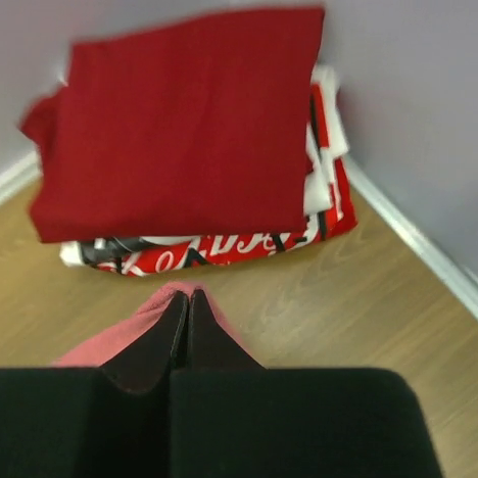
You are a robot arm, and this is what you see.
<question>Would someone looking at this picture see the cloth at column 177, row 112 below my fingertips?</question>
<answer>No.</answer>
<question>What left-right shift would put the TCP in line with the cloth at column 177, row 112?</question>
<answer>Approximately 1.7cm to the left.</answer>
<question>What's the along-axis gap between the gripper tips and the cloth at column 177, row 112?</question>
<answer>Roughly 23.2cm.</answer>
